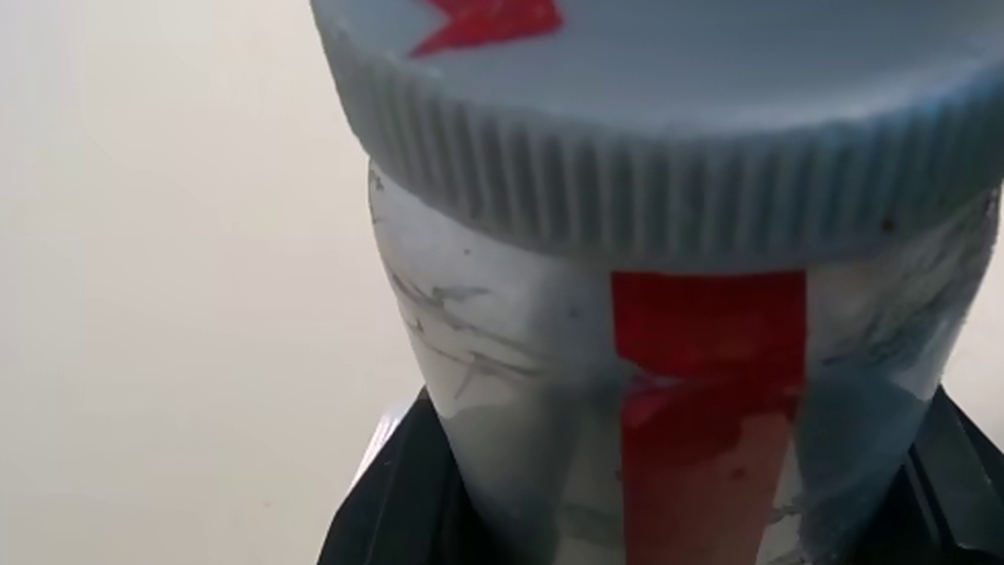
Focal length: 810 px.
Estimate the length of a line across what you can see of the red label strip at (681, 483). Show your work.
Actual size ≈ 1.4 cm
Edge pixels: (622, 483), (778, 483)
Size in pixels = 778 − 622 = 156 px
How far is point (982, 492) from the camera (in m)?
0.08
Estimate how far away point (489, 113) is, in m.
0.05
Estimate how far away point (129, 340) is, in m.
0.31
